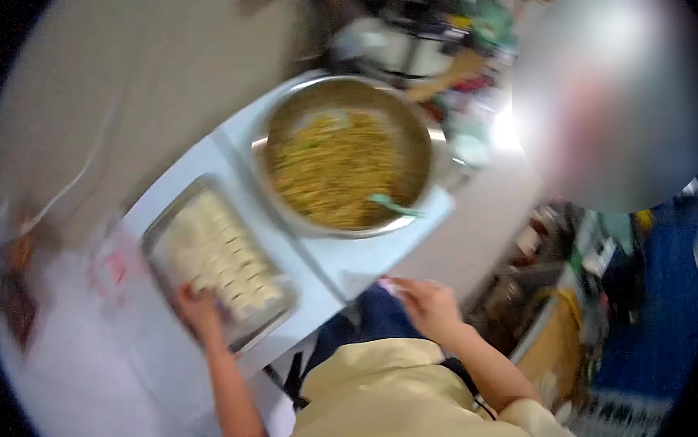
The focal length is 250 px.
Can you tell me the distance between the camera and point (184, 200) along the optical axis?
0.444m

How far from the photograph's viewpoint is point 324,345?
0.486 meters

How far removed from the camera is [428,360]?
35.5 centimetres

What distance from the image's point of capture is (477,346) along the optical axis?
0.292m

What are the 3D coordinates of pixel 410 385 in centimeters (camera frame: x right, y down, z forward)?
(9.3, 24.9, 29.9)

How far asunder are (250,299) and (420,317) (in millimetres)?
320

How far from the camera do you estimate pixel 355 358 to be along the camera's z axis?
0.354 meters

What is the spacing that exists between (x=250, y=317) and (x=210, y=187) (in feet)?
0.922

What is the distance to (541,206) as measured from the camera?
1.338m

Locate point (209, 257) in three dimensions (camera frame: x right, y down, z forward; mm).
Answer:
(-284, 77, 439)

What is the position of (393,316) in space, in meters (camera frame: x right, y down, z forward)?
(0.092, 0.199, 0.465)

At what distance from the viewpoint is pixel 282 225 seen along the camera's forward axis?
0.485 meters

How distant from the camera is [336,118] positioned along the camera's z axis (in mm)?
549

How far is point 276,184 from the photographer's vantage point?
48.2 centimetres
